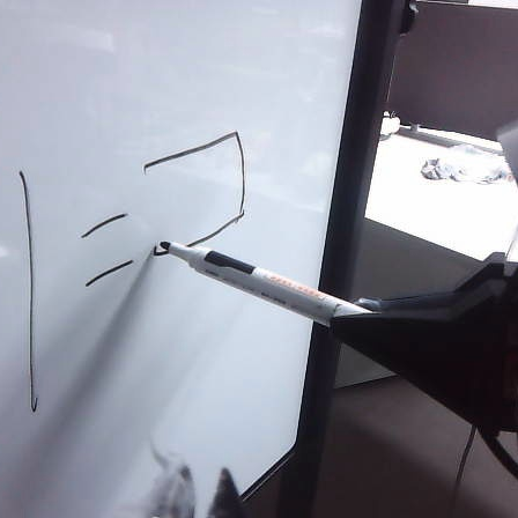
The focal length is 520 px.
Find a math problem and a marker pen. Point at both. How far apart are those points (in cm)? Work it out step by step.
Math problem: pixel (31, 290), depth ~ 25.0 cm
Marker pen: pixel (266, 283), depth ~ 27.5 cm
Offset in the image plane ~ 11.2 cm
Depth offset = 27.5 - 25.0 = 2.5 cm
Total distance = sqrt(offset in the image plane**2 + depth offset**2) = sqrt(11.2**2 + 2.5**2) = 11.5 cm
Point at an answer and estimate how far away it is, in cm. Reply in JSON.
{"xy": [219, 140], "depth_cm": 31.2}
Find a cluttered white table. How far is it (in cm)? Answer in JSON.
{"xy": [451, 174], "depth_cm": 117.1}
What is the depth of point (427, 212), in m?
1.01
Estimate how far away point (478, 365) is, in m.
0.22
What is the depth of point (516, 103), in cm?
127.4
